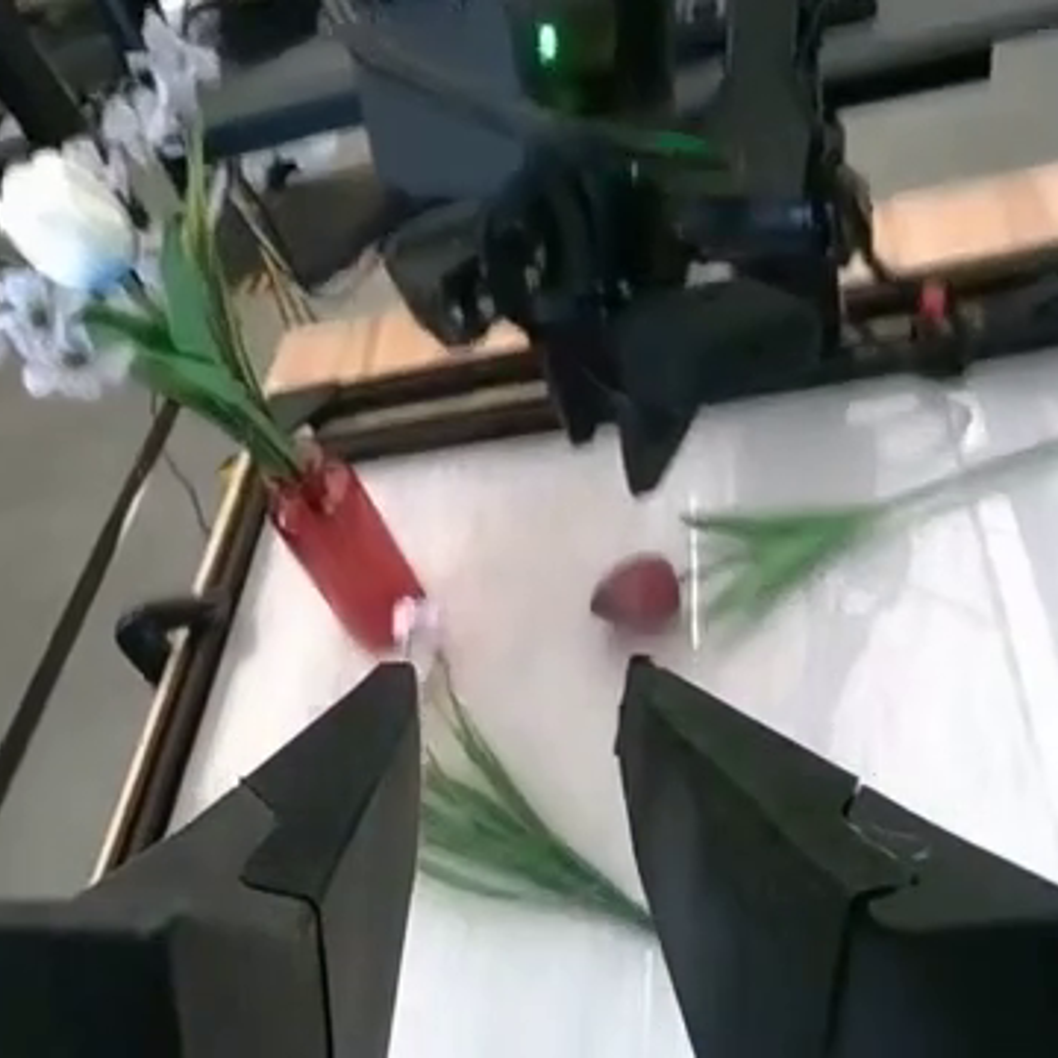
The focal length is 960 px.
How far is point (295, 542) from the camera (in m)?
0.501
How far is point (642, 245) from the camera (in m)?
0.351
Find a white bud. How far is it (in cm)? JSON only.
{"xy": [63, 216], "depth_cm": 31.1}
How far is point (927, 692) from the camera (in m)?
0.428
